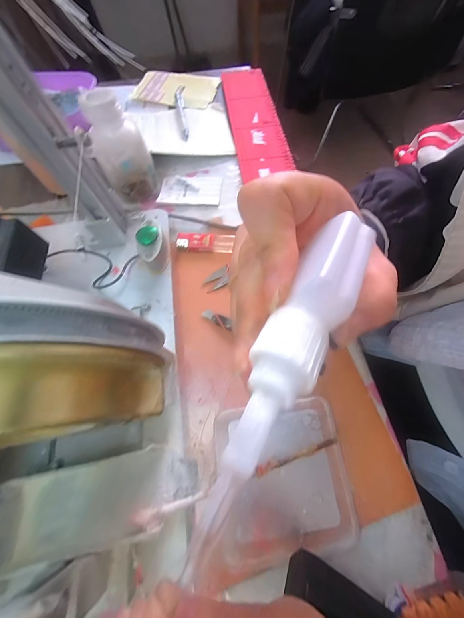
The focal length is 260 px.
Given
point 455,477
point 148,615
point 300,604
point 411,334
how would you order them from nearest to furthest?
point 148,615 → point 300,604 → point 411,334 → point 455,477

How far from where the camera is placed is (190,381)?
277mm

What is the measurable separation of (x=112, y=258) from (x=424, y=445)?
1.382 feet

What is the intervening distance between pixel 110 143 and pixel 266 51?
1.782 m

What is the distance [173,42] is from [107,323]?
1.991m

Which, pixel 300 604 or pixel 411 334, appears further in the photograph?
pixel 411 334

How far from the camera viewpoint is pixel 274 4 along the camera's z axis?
1082 millimetres

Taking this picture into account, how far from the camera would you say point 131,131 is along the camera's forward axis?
30.0 centimetres

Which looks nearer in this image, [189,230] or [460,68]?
[189,230]

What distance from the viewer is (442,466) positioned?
0.283 meters

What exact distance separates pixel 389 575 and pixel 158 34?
6.926 feet

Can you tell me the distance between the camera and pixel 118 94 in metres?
0.461

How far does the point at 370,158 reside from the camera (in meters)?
1.158

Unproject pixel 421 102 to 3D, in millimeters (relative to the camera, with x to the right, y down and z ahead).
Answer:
(1143, -1250, 1293)

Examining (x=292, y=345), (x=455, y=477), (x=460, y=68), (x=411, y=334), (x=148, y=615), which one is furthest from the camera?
(x=460, y=68)

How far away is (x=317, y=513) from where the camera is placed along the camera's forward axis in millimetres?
230

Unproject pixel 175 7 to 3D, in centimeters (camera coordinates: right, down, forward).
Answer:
(-28.6, -155.6, 115.5)

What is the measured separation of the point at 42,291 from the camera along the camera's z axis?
110mm

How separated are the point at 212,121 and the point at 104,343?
1.490 ft

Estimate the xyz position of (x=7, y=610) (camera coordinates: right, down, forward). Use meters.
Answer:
(-0.099, 0.132, 0.147)

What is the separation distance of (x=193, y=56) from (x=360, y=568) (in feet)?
7.067

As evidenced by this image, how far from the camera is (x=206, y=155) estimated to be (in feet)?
1.247

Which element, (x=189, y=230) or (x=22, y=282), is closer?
(x=22, y=282)
